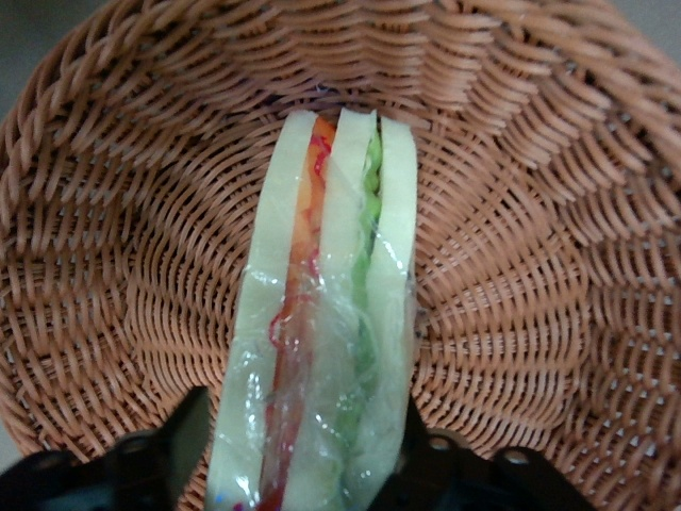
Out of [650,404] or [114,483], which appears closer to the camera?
[114,483]

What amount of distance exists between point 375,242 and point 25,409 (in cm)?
17.8

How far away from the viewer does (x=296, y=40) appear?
0.453 ft

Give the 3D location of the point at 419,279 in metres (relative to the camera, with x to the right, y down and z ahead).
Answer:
(0.032, 0.008, 0.175)

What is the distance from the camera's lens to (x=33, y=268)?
0.560 ft

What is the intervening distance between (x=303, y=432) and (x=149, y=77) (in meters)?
0.128

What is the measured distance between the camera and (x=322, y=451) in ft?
0.317

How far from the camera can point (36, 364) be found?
183mm

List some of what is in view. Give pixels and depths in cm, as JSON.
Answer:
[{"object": "basket", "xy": [512, 266], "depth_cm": 17.0}, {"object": "sandwich", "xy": [330, 319], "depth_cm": 10.7}]

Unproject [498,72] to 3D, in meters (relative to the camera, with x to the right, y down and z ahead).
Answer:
(0.049, -0.059, 0.130)

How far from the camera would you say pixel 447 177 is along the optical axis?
0.536ft

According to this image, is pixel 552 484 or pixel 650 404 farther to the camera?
pixel 650 404

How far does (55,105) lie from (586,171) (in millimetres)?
180

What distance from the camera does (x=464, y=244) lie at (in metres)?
0.169

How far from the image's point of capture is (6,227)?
0.155 m

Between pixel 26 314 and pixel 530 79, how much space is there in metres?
0.215

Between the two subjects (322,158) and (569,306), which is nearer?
(322,158)

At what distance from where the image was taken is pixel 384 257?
0.121 m
